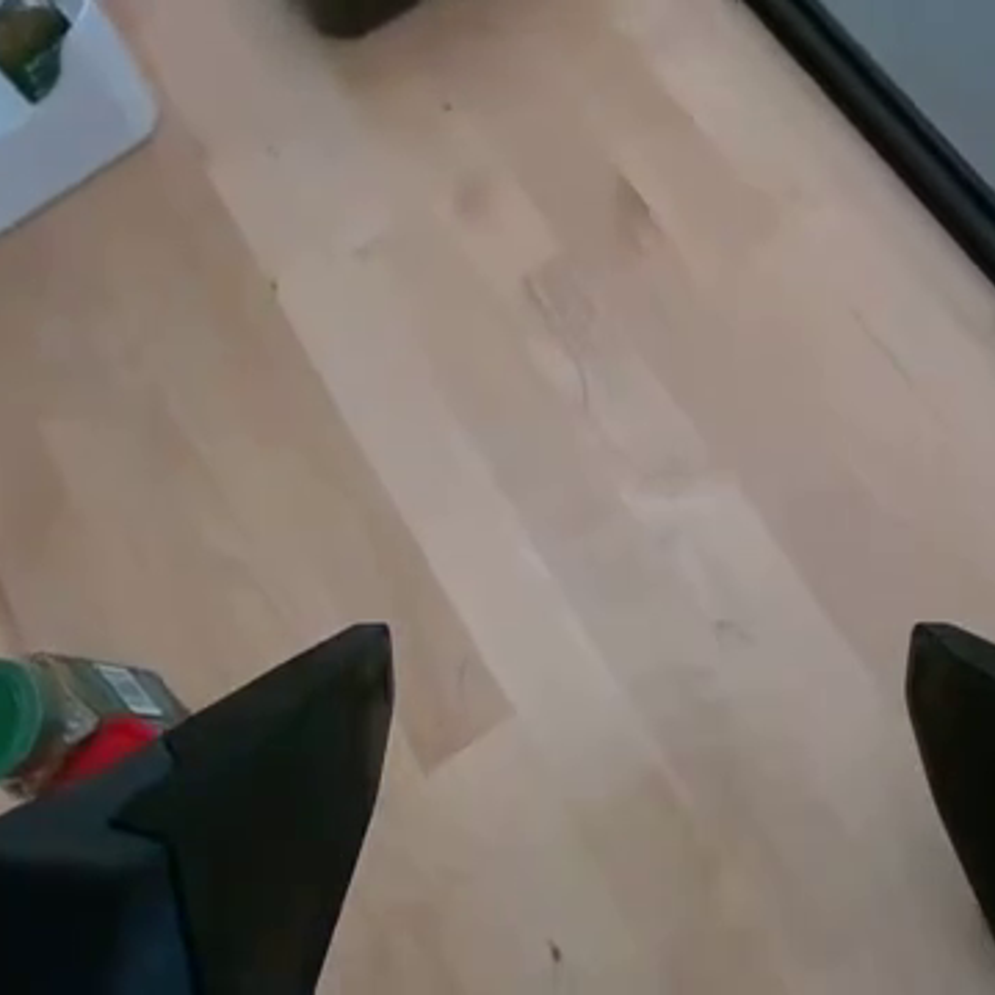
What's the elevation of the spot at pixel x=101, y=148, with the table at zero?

About 1.7 cm

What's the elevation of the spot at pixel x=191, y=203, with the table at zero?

About 0.0 cm

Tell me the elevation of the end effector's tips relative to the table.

About 29.1 cm

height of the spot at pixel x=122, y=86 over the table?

About 3.4 cm

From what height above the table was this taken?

About 40.1 cm

